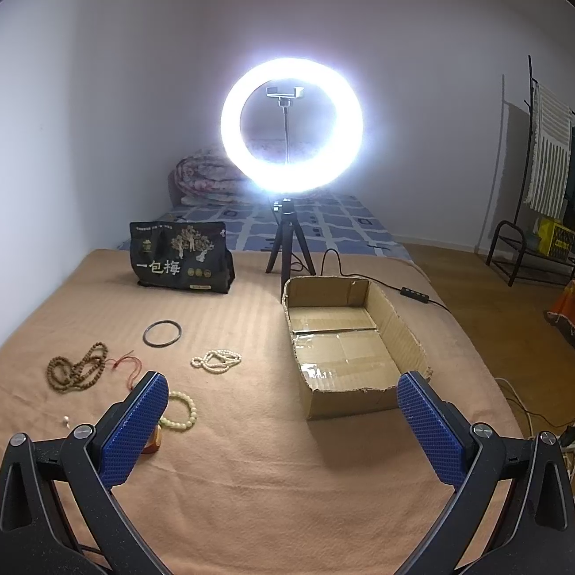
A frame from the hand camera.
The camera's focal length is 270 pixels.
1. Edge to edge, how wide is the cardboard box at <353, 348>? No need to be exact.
184 millimeters
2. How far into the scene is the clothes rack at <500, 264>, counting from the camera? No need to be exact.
1614 millimeters or so.
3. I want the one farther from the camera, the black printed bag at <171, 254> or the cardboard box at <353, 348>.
The black printed bag is further.
